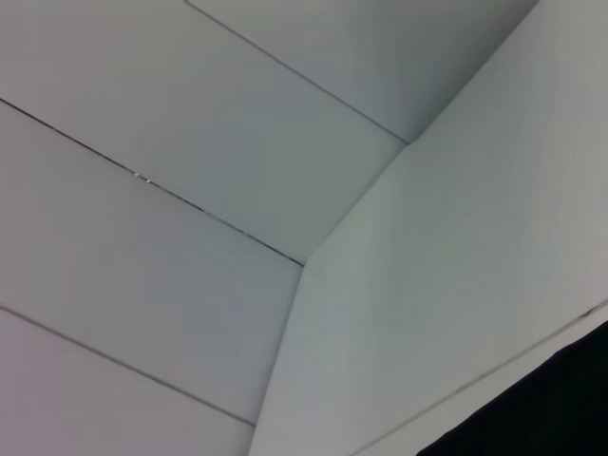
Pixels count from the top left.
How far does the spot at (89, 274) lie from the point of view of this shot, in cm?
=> 102.1 centimetres
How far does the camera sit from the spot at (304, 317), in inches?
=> 42.4 inches
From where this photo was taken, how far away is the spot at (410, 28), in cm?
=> 90.5 centimetres
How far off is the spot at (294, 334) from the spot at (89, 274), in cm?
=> 38.3 centimetres
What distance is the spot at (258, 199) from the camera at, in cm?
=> 117.3 centimetres
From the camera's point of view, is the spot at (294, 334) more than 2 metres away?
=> no
